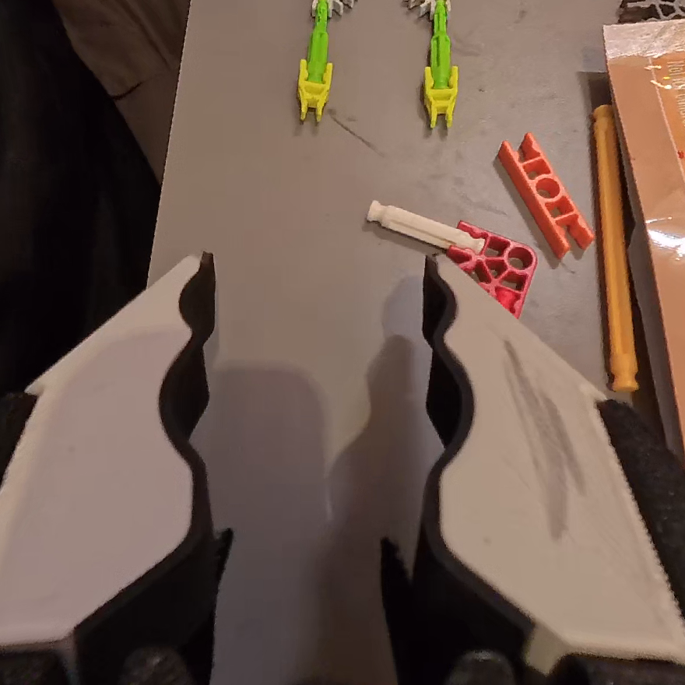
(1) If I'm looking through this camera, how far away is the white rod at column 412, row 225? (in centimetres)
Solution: around 17 centimetres
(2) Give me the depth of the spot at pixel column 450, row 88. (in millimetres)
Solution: around 189 millimetres
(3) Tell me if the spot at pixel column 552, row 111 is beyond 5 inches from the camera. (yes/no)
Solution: yes
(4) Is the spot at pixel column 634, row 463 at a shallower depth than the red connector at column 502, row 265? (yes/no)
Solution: yes
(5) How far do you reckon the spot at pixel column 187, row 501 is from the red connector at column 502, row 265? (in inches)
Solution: around 5 inches
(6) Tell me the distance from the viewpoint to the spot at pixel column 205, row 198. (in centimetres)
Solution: around 18 centimetres
